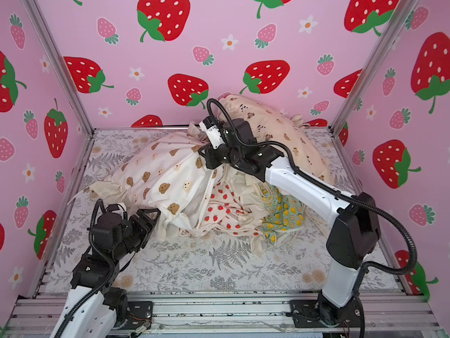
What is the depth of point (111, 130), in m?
1.247
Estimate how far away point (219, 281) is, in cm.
81.7
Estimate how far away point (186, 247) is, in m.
0.886
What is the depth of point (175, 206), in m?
0.783
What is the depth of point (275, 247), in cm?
88.2
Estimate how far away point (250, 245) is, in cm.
88.6
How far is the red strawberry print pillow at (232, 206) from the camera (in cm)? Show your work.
Edge pixels: (229, 234), (234, 177)
Physical size ≈ 19.7 cm
Size in pixels = √((234 − 229)² + (234 − 177)²) = 57 px
Focal length ≈ 260 px
Distance from the camera = focal length × physical size ÷ size in pixels = 260 × 19.7 ÷ 57 = 89.9 cm
